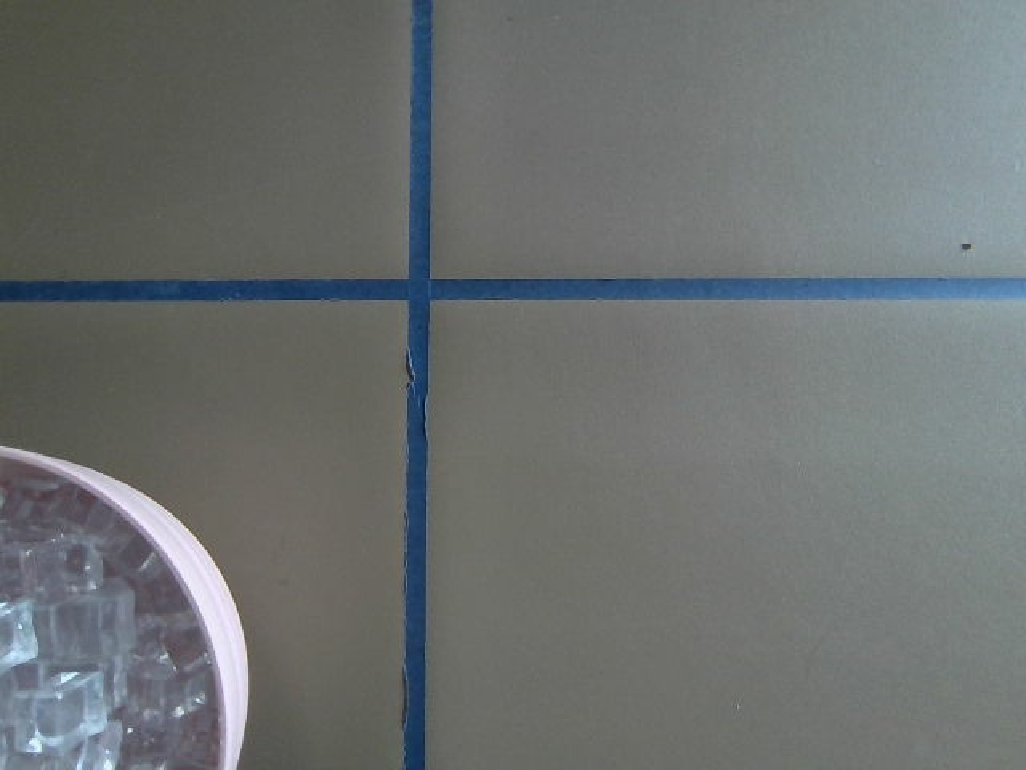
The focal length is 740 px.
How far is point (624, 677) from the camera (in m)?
0.349
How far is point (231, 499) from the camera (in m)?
0.354
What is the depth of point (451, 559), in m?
0.352
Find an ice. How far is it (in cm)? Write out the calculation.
Location: (61, 713)
Opposite edges: (13, 716), (104, 711)
Span in the image = √((104 - 13)² + (716 - 711)²) = 91 px
Actual span ≈ 3.6 cm
Depth = focal length × actual span / span in the image = 740 × 3.6 / 91 = 29.3 cm
